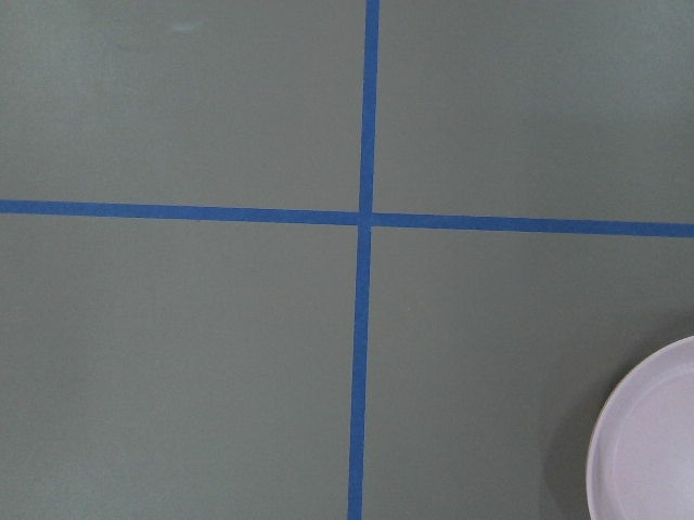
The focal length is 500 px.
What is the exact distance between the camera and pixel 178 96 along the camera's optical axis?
1.234 feet

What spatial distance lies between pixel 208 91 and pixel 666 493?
0.437 meters

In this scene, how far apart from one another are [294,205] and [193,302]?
10.3 centimetres

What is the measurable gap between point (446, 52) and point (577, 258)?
0.588ft

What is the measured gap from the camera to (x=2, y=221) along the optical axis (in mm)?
373

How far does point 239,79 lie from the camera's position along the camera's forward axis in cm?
37.6

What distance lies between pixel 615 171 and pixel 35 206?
1.404ft

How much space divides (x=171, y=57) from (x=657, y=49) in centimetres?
36.1

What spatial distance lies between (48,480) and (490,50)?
17.81 inches

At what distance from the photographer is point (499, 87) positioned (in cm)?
37.2

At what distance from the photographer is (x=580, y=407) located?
1.174 feet

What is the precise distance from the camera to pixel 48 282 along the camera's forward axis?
371 mm

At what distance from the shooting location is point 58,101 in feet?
1.237

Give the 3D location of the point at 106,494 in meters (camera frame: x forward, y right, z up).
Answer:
(0.362, -0.173, -0.168)

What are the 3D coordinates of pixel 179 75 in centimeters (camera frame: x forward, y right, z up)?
(37.7, -12.5, 14.0)

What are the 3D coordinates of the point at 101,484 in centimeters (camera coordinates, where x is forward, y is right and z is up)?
(36.3, -17.8, -16.1)

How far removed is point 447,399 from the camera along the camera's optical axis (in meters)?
0.360

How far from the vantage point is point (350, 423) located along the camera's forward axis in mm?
361
